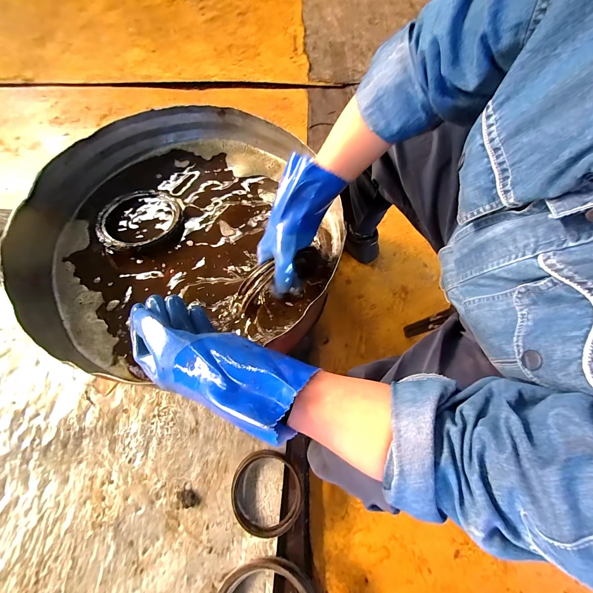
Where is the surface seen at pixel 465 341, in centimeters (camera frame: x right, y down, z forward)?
(25.8, 6.9, 41.4)

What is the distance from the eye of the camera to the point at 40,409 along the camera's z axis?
2.370 feet

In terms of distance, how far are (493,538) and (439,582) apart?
2.072 feet

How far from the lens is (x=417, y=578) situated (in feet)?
1.94

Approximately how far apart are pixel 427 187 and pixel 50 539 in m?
1.16

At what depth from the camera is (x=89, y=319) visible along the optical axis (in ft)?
1.65

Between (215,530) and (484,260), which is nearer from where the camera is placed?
(484,260)

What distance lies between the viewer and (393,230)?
862 millimetres

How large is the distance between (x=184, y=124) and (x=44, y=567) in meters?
1.07

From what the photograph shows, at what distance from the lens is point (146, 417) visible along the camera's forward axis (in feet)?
2.29

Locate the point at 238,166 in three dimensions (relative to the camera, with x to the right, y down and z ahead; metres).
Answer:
(-0.126, -0.283, 0.589)

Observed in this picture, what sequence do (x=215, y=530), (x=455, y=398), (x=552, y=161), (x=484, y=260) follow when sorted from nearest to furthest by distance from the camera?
(x=552, y=161)
(x=455, y=398)
(x=484, y=260)
(x=215, y=530)

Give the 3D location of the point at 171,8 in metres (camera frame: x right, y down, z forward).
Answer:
(-0.481, -1.106, 1.040)

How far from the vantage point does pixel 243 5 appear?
1.04 meters

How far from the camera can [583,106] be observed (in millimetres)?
176

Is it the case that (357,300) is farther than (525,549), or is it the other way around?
(357,300)

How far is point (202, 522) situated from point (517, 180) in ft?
2.74

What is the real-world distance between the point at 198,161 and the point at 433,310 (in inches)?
28.67

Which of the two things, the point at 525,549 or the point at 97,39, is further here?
the point at 97,39

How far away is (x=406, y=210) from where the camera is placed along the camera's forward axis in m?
0.52

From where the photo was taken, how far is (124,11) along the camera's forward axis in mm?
1057

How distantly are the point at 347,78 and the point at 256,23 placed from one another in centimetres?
41.2

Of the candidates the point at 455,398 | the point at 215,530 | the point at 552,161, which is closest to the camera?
the point at 552,161
